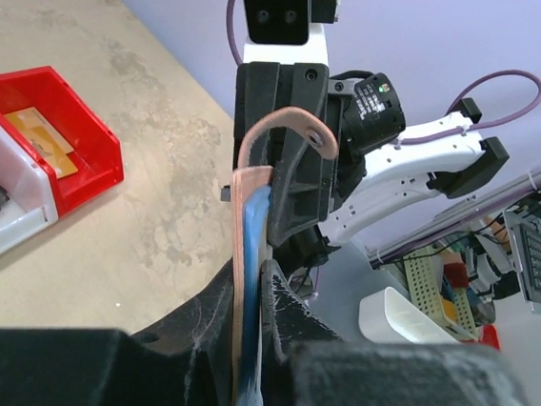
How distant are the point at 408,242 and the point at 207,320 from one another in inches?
36.82

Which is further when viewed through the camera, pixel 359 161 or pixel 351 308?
pixel 351 308

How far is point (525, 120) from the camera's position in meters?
0.721

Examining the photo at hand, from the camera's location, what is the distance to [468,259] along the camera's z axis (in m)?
1.435

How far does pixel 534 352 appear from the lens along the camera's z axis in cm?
267.8

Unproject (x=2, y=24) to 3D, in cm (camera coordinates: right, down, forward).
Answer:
(-42.7, -28.4, 58.8)

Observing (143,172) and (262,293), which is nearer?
(262,293)

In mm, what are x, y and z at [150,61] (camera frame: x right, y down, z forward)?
(-257, -304, 796)

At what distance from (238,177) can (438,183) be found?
0.471 meters

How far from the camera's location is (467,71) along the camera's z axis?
2.332 ft

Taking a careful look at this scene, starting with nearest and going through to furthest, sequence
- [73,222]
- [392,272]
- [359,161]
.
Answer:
[359,161]
[73,222]
[392,272]

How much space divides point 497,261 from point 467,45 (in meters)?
0.514

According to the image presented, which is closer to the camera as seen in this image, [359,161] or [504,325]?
[359,161]

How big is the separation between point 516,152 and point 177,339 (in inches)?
34.52

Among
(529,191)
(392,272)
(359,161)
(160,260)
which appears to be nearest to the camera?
(359,161)

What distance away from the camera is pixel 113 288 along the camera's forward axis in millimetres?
502

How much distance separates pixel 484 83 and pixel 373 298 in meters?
0.497

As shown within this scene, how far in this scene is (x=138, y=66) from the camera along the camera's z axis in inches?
29.98

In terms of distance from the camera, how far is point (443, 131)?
1.465 feet

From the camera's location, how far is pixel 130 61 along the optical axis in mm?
752

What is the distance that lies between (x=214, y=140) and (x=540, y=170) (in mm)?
685

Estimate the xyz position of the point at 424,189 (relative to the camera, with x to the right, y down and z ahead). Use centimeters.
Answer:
(22.6, -2.0, 54.1)

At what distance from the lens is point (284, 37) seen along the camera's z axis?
25.1cm
